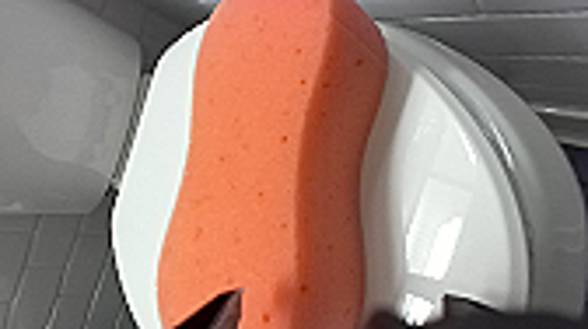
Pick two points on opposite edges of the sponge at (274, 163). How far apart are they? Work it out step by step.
Physical size ~ 10.3 cm
Edges: (192, 155), (359, 173)
Size in pixels = sqrt((359 - 192)**2 + (173 - 155)**2) = 168 px
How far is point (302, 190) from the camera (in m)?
0.144
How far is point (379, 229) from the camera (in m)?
0.175
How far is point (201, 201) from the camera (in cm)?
18.3
